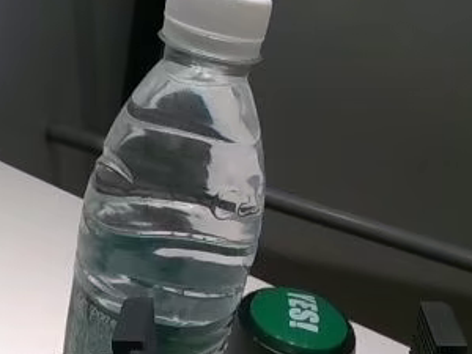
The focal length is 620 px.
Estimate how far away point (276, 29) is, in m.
0.866
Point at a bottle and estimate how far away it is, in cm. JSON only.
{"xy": [170, 249], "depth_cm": 19.0}
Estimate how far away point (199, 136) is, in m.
0.183
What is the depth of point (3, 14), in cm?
61.2
